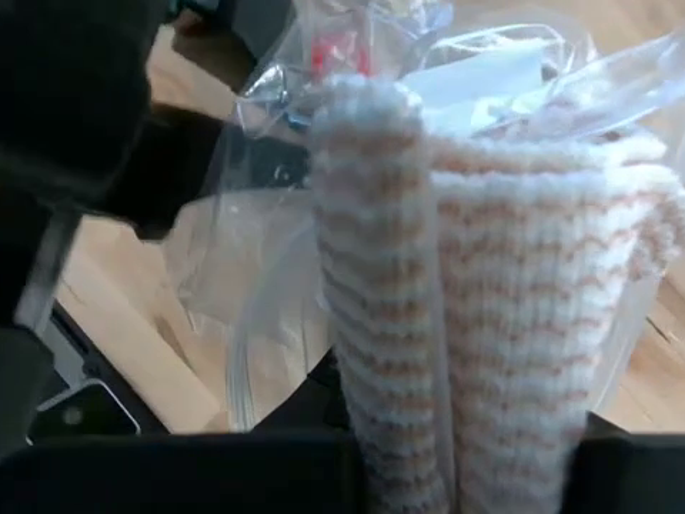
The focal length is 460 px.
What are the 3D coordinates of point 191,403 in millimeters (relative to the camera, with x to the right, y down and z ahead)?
(-78, 76, 243)

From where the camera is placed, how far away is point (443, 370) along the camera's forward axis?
60mm

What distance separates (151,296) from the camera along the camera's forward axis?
0.760 ft

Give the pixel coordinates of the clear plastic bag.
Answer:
[259, 271]

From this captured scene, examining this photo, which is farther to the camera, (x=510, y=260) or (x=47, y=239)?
(x=47, y=239)

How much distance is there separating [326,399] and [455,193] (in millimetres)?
35

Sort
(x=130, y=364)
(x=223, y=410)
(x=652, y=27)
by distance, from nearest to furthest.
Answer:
(x=652, y=27) < (x=223, y=410) < (x=130, y=364)

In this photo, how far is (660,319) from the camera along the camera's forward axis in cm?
12.3

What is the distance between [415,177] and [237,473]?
36 millimetres

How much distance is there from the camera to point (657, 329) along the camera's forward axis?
4.89 inches

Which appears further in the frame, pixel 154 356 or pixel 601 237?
pixel 154 356

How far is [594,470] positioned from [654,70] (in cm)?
10.8

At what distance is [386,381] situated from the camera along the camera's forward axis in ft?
0.20

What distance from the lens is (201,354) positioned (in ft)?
0.74

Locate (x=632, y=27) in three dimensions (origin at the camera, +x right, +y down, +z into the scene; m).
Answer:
(0.070, -0.055, 0.108)

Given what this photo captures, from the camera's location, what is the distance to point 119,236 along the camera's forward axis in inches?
9.05

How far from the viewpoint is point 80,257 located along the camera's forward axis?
9.93 inches

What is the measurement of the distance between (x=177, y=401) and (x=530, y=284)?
23.4 centimetres
